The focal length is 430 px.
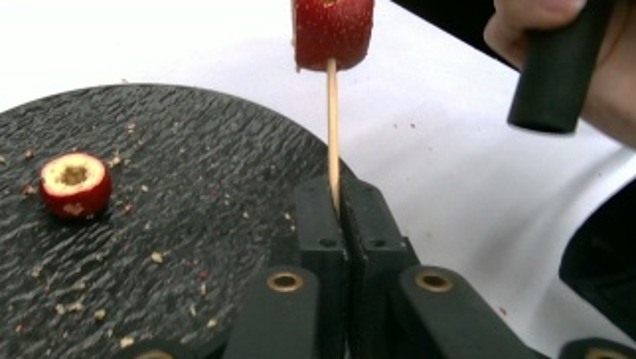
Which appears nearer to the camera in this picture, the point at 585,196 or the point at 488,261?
the point at 488,261

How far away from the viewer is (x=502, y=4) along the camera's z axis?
17.2 cm

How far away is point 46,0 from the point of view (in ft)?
1.099

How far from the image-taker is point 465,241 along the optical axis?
0.829 ft

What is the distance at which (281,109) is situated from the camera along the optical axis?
0.305 meters

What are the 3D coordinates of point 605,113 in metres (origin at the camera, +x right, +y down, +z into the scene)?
(0.105, -0.024, 0.163)

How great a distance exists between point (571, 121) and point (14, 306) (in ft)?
0.702

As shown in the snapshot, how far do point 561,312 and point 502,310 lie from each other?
3.5cm

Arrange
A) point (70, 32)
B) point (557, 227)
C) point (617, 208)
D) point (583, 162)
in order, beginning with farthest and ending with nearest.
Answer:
1. point (583, 162)
2. point (70, 32)
3. point (557, 227)
4. point (617, 208)

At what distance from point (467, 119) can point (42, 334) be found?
0.321m

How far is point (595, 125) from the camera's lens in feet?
0.560

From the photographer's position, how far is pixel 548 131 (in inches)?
6.45

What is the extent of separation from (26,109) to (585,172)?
0.376 metres

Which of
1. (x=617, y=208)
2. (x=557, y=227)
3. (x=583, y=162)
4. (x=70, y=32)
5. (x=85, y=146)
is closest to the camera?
(x=617, y=208)

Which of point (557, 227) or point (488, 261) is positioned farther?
point (557, 227)

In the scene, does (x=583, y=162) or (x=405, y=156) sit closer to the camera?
(x=405, y=156)

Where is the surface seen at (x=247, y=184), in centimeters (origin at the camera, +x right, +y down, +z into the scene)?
(-3.8, 0.3, 22.8)

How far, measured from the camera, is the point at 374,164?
0.934 ft

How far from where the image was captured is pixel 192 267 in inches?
7.30

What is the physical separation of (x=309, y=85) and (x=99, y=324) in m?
0.234

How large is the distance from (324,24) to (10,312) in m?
0.152

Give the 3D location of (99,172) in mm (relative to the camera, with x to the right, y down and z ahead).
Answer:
(-98, -3, 187)

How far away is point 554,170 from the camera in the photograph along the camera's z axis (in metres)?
0.329
